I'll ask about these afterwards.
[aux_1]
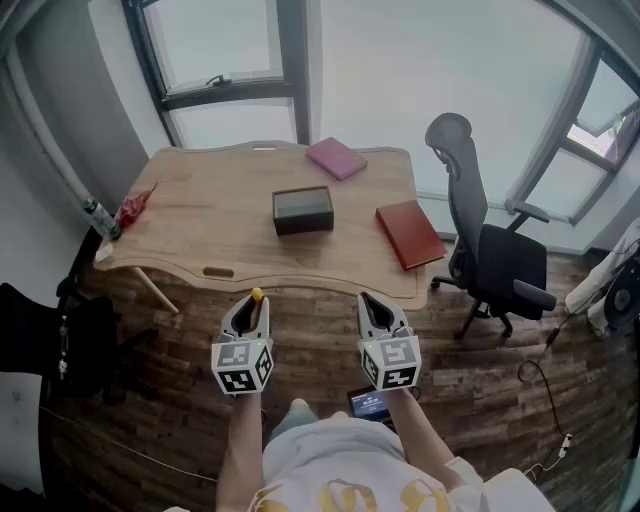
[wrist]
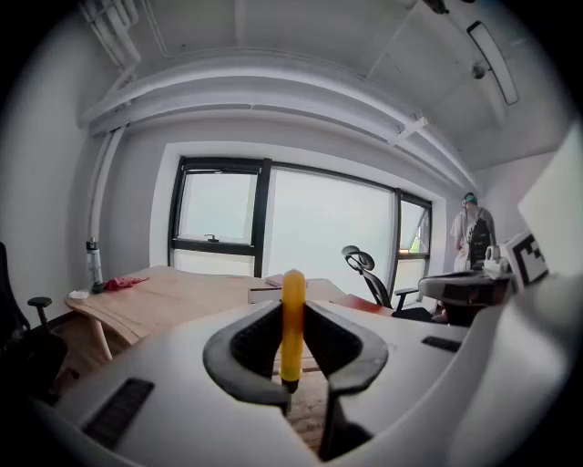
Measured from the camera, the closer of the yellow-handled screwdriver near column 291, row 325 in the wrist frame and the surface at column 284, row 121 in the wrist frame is the yellow-handled screwdriver near column 291, row 325 in the wrist frame.
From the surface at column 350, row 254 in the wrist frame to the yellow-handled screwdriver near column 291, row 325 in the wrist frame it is 79.7 cm.
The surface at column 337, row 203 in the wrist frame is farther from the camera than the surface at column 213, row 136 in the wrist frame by 56.4 cm.
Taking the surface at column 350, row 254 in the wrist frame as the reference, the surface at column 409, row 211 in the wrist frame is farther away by 92.5 cm.
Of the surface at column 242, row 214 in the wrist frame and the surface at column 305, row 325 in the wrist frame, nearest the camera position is the surface at column 305, row 325 in the wrist frame.
